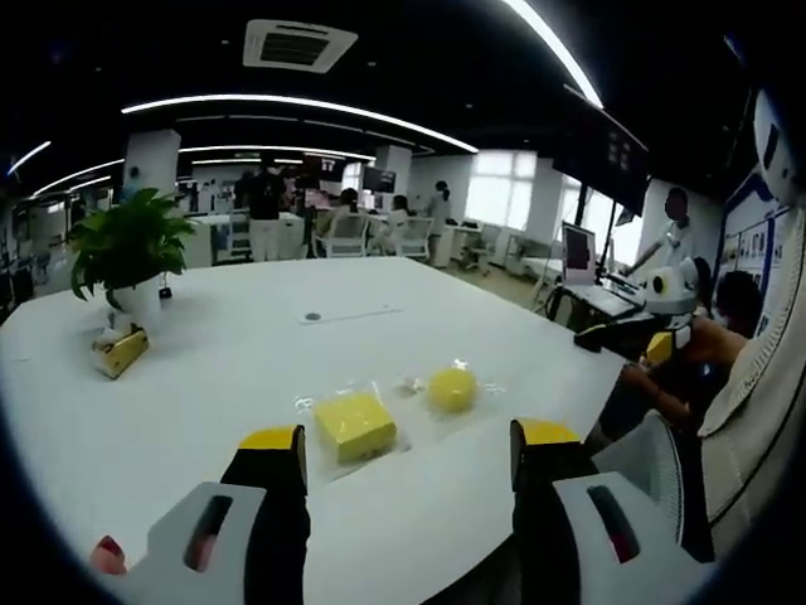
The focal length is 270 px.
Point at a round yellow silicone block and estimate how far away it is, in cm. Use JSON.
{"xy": [451, 390], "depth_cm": 39.1}
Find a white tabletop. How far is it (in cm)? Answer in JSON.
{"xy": [227, 378], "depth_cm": 36.4}
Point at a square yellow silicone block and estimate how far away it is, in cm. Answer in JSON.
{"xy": [354, 424], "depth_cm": 29.7}
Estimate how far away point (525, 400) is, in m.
0.434
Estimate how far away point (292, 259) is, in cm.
308.1
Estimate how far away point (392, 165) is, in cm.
629.6
